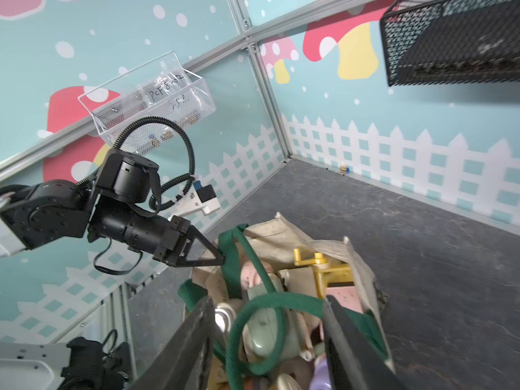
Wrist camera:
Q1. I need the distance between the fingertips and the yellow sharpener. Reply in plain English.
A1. It measures 25.0 centimetres.

